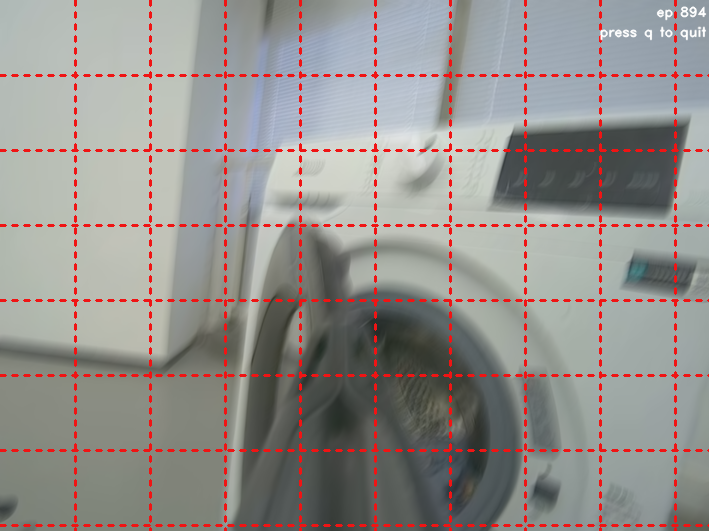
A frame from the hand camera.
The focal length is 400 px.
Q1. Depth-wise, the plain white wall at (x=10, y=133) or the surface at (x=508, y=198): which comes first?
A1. surface at (x=508, y=198)

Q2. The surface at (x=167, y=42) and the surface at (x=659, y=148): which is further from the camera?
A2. surface at (x=167, y=42)

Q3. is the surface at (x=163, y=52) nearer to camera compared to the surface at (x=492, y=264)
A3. No

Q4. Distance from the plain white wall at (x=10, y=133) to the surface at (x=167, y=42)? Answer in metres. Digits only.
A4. 0.64

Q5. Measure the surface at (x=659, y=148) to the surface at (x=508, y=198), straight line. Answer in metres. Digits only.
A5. 0.12

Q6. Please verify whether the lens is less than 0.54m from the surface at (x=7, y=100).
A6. No

